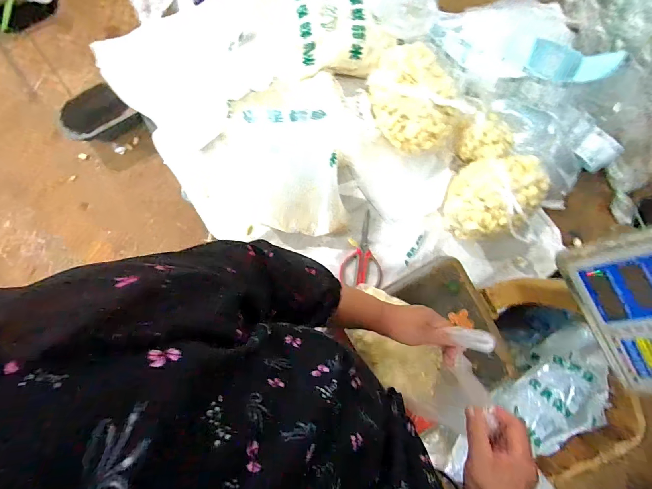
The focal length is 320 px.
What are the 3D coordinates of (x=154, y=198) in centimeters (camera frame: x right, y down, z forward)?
(-68.0, -18.2, 125.1)

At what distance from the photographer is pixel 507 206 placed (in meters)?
0.66

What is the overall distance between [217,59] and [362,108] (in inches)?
12.87

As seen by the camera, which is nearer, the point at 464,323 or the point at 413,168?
the point at 464,323

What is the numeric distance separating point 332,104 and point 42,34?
1165 mm

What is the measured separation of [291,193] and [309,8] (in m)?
0.40

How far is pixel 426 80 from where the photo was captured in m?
0.63

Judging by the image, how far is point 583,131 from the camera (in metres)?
0.75

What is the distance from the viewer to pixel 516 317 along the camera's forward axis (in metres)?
0.89

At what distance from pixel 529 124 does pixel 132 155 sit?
4.327ft

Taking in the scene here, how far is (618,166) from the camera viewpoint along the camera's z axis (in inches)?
33.07

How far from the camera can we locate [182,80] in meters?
0.65

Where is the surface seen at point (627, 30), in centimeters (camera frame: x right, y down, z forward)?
(76.8, -54.5, 80.4)

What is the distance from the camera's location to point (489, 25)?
752mm

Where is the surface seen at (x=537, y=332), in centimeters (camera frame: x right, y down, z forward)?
(58.2, 24.4, 87.2)

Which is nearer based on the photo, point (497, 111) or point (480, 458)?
point (480, 458)

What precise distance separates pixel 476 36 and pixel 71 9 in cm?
134.7

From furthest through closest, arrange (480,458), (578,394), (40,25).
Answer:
(40,25) → (578,394) → (480,458)

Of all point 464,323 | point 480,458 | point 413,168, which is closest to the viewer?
point 480,458

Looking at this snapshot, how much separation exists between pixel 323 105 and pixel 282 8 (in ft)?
0.72

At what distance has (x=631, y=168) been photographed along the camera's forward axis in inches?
32.03

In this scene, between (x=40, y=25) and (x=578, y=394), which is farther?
(x=40, y=25)

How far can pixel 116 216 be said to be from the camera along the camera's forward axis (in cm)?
123.4
